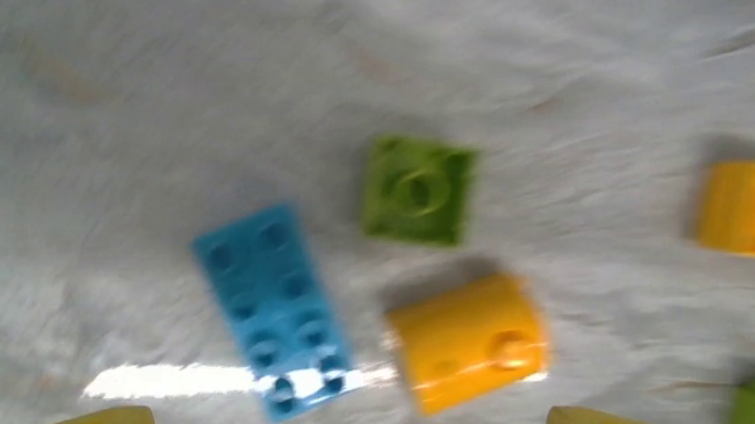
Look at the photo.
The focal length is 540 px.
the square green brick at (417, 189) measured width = 32 mm
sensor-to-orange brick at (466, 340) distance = 162 mm
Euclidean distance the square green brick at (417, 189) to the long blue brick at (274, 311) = 57 mm
